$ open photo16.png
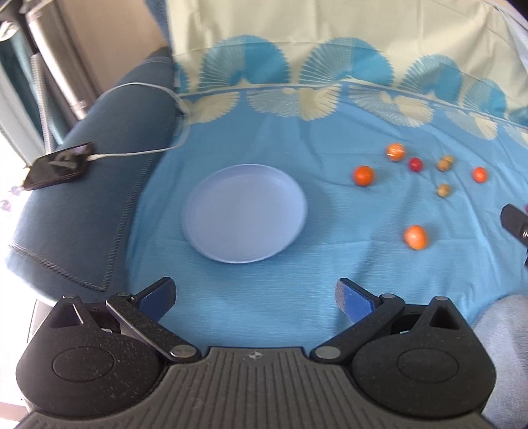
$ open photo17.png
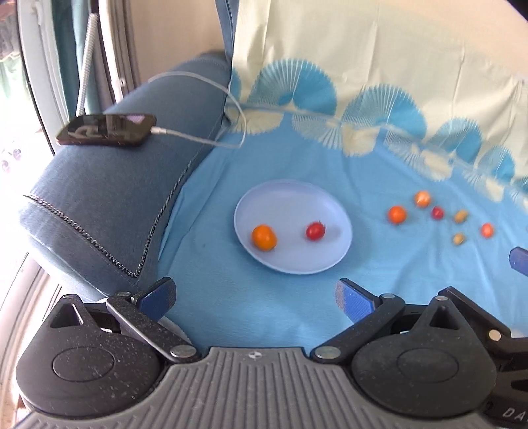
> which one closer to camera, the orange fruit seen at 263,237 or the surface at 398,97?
The orange fruit seen at 263,237
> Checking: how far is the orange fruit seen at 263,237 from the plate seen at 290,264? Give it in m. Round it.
0.06 meters
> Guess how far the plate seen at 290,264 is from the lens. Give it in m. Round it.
0.37 meters
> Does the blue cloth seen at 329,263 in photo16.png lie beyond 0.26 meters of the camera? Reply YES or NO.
YES
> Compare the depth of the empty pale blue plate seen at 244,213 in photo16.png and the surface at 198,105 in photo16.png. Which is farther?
The surface at 198,105 in photo16.png
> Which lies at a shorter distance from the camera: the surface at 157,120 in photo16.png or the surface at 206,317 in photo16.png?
The surface at 206,317 in photo16.png
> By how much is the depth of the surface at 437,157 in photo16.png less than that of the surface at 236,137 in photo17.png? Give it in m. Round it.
0.16 meters
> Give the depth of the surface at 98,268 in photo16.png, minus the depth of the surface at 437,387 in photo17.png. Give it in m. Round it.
0.27 meters
